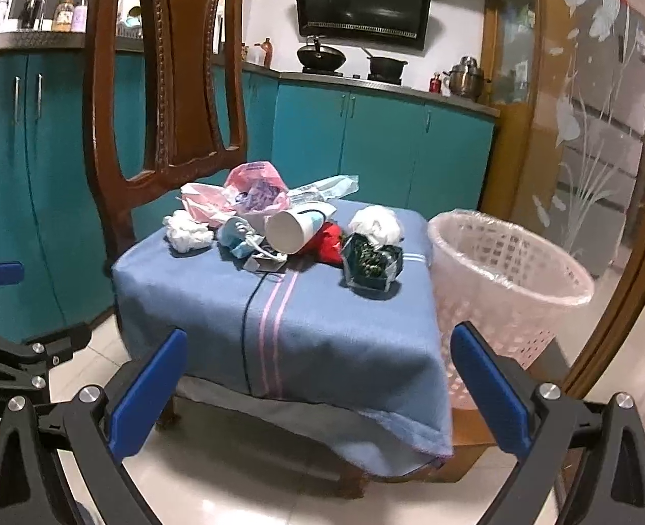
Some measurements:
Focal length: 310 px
Q: Please tell me the depth of the white wad at (376, 221) as seen from the camera. A rough figure will do. (Use "N/A" if it's out of view.)
A: 43 cm from the camera.
Q: Give the depth of the red scrap relative to the camera. A rough figure will do. (Use "N/A" if it's out of view.)
A: The red scrap sits about 40 cm away.
Q: Compare the depth of the spot at pixel (576, 360) and the spot at pixel (183, 66); which is closer to the camera?
A: It's the spot at pixel (183, 66).
